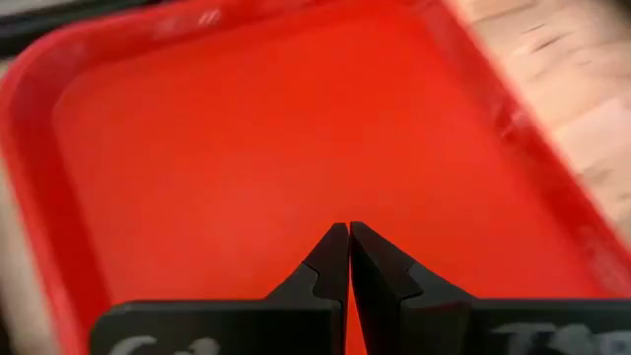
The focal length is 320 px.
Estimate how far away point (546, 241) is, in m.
0.253
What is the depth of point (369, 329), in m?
0.082
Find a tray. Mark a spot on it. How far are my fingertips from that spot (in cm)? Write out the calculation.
Where the fingertips would meet: at (348, 236), depth ≈ 11.0 cm
Tray: at (220, 124), depth ≈ 23.4 cm
Forward = object depth − fingertip depth = 23.4 − 11.0 = 12.4 cm
Right of the fingertips ≈ -8.2 cm
Down from the fingertips ≈ -6.0 cm
Total distance = √(forward² + right² + down²) = √(12.4² + (-8.2)² + (-6.0)²) = 16.0 cm
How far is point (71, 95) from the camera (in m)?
0.220
